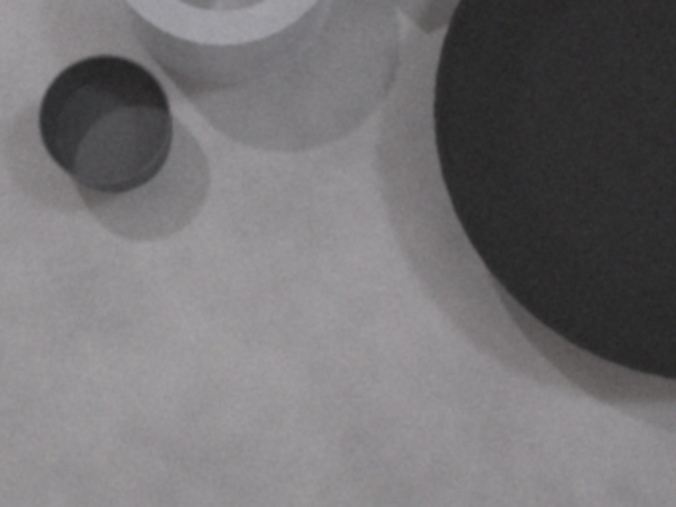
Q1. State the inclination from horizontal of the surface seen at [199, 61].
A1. 90°

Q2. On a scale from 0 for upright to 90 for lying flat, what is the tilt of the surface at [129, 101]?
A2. 90°

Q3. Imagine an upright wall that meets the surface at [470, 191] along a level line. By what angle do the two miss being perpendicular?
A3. 34°

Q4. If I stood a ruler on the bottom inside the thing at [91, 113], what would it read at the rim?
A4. 23 mm

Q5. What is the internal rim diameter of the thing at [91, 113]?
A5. 58 mm

